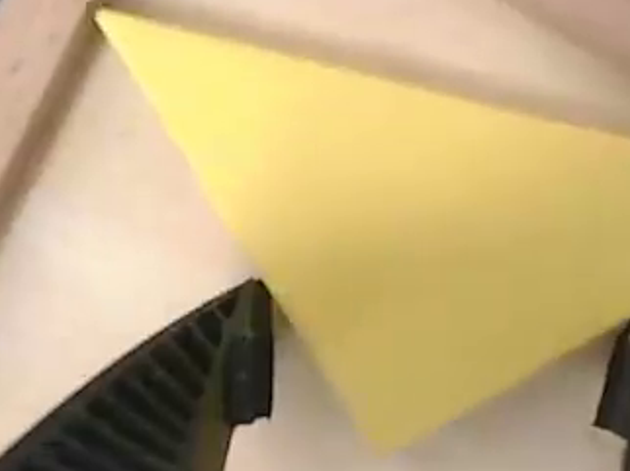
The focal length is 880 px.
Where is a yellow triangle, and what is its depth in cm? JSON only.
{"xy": [445, 241], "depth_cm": 11.5}
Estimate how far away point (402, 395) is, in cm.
12.3
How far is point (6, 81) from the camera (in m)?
0.119
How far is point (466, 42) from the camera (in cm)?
12.2
